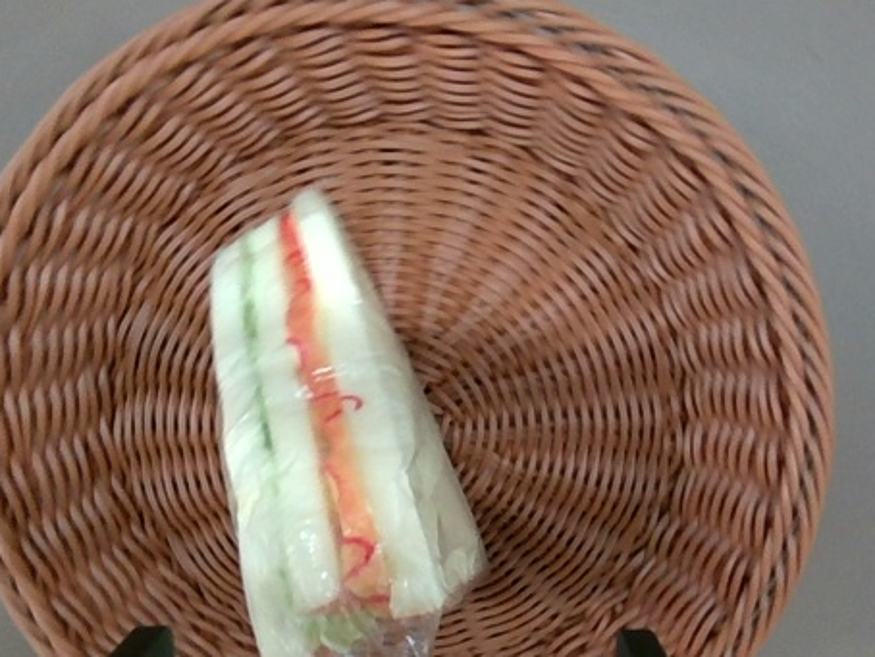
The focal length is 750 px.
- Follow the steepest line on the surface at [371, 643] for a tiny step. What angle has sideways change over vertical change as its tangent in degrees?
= 76
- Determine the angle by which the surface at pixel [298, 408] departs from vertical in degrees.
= 46
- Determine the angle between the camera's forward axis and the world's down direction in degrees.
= 7
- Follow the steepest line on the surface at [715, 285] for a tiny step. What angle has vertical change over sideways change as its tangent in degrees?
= 66
